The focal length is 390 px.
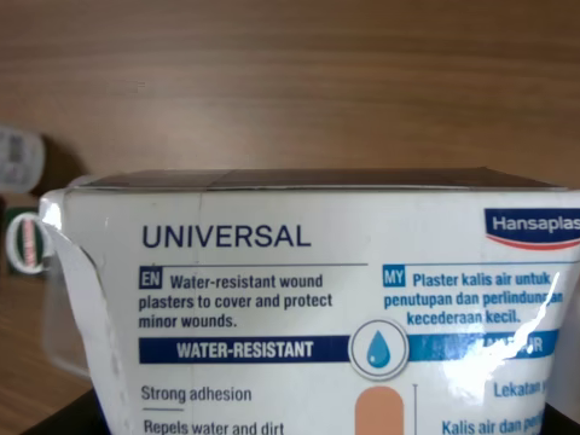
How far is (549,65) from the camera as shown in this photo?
26.9 centimetres

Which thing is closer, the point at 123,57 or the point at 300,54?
the point at 300,54

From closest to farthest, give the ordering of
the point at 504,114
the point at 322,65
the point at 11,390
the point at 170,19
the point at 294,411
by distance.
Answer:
the point at 294,411
the point at 504,114
the point at 322,65
the point at 170,19
the point at 11,390

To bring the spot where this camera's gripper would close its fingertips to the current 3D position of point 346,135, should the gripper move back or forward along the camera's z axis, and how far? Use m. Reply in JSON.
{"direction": "forward", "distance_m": 0.220}

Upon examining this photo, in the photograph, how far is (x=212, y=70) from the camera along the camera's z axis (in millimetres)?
355

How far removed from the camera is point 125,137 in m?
0.38

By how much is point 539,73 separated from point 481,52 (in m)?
0.04

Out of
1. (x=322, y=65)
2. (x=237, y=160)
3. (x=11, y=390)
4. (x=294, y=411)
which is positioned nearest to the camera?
(x=294, y=411)

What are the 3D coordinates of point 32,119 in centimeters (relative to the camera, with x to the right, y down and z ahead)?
(-26.2, -10.1, 41.7)

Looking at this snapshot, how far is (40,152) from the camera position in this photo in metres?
0.40

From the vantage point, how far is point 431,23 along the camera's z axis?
0.971ft

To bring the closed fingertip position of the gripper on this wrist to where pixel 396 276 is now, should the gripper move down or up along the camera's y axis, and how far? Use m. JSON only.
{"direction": "up", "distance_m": 0.026}

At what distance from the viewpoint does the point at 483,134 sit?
282 millimetres

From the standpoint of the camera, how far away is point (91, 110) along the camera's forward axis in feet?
1.29

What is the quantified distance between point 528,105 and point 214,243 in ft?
0.97

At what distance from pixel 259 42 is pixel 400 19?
4.73 inches

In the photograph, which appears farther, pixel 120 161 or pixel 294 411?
pixel 120 161

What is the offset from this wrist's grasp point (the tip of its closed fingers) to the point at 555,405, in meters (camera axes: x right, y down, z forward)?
(0.181, 0.099, 0.167)

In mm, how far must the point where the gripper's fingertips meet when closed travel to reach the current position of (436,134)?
245

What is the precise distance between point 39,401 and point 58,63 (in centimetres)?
33.8

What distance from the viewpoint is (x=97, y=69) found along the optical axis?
0.39 meters

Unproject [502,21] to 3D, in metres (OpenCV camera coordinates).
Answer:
(0.159, -0.147, 0.280)

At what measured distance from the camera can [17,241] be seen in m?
0.38

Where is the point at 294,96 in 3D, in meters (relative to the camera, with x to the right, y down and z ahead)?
(0.004, -0.102, 0.330)

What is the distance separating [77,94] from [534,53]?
408 millimetres

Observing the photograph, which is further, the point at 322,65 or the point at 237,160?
the point at 237,160
